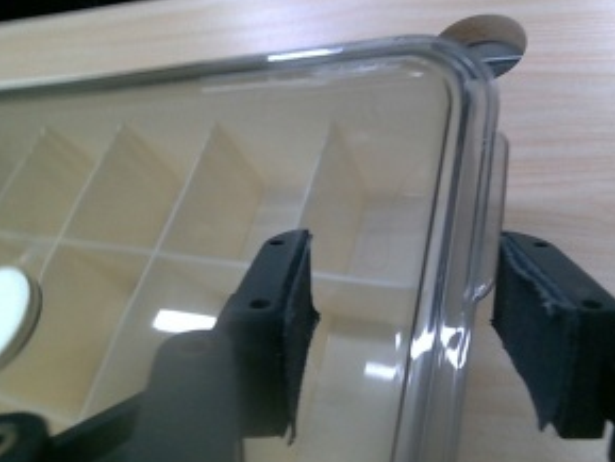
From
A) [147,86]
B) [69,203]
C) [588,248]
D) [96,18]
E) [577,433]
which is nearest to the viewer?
[577,433]

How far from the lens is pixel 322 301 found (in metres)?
0.177

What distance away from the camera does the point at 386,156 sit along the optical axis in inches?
7.26

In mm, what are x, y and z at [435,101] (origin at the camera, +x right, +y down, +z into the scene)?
(43, -43, 151)

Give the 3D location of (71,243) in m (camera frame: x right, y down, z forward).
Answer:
(-0.099, 0.005, 0.208)

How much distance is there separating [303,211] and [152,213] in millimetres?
109

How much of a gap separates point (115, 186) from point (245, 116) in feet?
0.256

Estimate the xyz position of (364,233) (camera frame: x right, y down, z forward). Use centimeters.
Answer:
(2.6, 0.1, 20.5)

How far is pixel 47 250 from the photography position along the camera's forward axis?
0.714ft

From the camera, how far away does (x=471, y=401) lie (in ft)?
0.514

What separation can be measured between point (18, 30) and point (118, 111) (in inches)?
13.13

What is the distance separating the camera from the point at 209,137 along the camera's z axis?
8.00 inches

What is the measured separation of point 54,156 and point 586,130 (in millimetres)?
265

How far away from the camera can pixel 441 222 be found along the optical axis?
0.109 meters

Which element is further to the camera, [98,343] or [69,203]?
[69,203]

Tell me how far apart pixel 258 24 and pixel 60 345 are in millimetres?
229

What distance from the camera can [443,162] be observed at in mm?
118

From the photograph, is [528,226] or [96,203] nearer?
[528,226]

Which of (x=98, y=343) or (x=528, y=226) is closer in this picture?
(x=528, y=226)

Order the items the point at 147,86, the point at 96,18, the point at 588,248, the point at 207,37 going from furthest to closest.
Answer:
the point at 96,18 → the point at 207,37 → the point at 147,86 → the point at 588,248

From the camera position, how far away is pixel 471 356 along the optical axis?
6.44 inches

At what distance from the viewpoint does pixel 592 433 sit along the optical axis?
0.070 meters
